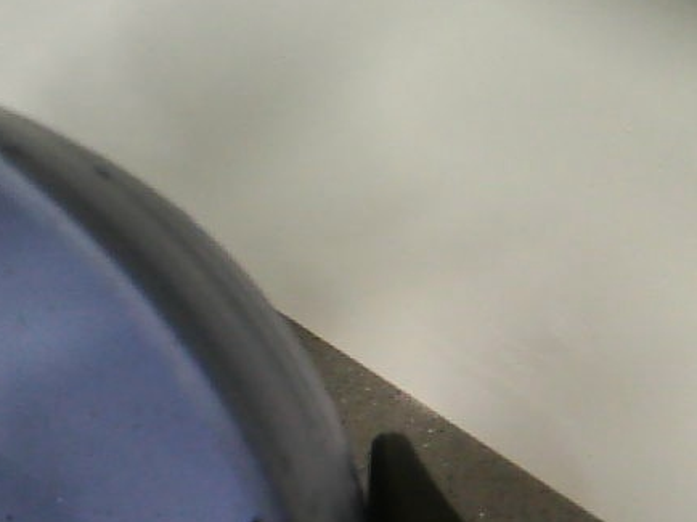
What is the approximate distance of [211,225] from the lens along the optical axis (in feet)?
1.370

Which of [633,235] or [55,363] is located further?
[633,235]

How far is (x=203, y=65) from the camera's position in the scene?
0.352 m

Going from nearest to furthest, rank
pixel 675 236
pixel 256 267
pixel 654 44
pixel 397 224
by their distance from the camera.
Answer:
pixel 654 44 → pixel 675 236 → pixel 397 224 → pixel 256 267

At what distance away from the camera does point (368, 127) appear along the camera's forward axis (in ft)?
1.088

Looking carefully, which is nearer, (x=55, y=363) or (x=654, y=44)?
(x=55, y=363)

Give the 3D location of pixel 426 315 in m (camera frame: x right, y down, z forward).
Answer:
(0.038, 0.027, 0.386)

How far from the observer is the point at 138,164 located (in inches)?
16.24

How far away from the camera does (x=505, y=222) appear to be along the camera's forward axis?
1.080 feet

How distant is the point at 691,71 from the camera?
10.30 inches

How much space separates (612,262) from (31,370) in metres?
0.242

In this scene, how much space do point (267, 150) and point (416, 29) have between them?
101 mm

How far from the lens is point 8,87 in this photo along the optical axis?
420mm

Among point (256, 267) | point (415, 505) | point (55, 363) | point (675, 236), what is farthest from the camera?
point (256, 267)

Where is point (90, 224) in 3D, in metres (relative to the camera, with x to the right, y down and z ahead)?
(-0.045, -0.006, 0.139)

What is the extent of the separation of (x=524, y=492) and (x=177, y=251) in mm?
242

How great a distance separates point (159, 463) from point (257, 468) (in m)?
0.024

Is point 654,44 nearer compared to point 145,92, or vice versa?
point 654,44

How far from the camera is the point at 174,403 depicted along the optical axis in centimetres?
13.8

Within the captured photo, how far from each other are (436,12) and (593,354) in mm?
168

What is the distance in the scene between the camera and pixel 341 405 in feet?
1.345

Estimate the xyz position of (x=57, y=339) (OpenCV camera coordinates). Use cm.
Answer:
(-5.2, 1.4, 14.1)

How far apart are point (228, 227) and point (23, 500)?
0.900ft
